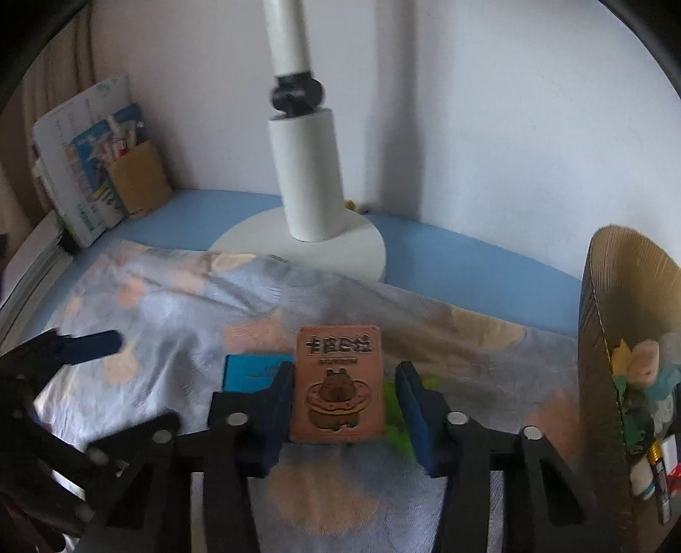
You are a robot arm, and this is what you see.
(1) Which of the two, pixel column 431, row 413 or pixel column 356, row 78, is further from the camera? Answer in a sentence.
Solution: Of pixel column 431, row 413 and pixel column 356, row 78, the camera is farther from pixel column 356, row 78.
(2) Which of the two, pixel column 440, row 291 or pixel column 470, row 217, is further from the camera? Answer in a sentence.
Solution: Of pixel column 440, row 291 and pixel column 470, row 217, the camera is farther from pixel column 470, row 217.
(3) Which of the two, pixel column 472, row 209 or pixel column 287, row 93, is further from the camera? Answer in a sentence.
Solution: Of pixel column 472, row 209 and pixel column 287, row 93, the camera is farther from pixel column 472, row 209.
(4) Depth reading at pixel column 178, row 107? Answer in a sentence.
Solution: The distance between the lens and pixel column 178, row 107 is 10 inches.
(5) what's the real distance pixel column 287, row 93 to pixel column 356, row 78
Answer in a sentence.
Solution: The vector from pixel column 287, row 93 to pixel column 356, row 78 has a length of 3 inches.
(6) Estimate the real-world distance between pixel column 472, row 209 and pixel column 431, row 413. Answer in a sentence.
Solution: Measured in 3D, the distance from pixel column 472, row 209 to pixel column 431, row 413 is 8 inches.
